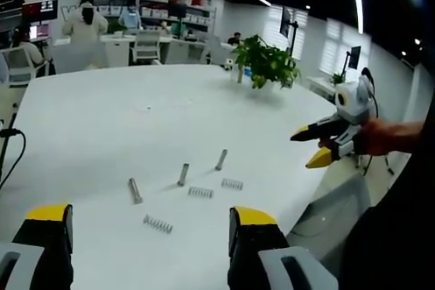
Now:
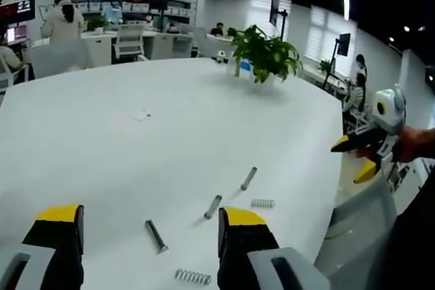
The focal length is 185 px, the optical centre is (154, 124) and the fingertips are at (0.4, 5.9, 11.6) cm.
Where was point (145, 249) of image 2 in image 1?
[125, 199]
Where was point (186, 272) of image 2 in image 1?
[154, 219]
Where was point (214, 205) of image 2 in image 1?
[183, 174]
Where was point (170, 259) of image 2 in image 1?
[142, 209]
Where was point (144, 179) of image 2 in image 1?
[135, 152]
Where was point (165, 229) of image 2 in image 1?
[144, 188]
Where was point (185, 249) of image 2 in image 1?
[158, 204]
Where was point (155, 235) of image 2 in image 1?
[134, 190]
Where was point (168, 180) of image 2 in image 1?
[154, 155]
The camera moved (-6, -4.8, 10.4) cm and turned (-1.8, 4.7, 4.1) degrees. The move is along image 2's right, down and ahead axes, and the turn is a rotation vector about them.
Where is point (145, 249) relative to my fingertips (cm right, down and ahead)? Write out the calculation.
Match in image 1: (125, 199)
Lens distortion: too large to triangulate
Depth by eye ≈ 23.5 cm
Right of the camera ≈ -1.4 cm
Down from the camera ≈ 18.9 cm
From the fingertips = (right, down, depth) − fingertips = (-1.4, 18.9, 23.5) − (0.4, 5.9, 11.6) = (-1.8, 13.0, 11.9) cm
Would the fingertips close on that exact spot? no
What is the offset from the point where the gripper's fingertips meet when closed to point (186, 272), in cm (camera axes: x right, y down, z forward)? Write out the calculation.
Match in image 1: (154, 219)
Lens distortion: too large to triangulate
Depth by eye ≈ 20.3 cm
Right of the camera ≈ 4.6 cm
Down from the camera ≈ 21.3 cm
From the fingertips = (right, down, depth) − fingertips = (4.6, 21.3, 20.3) − (0.4, 5.9, 11.6) = (4.2, 15.4, 8.7) cm
Would the fingertips close on that exact spot? no
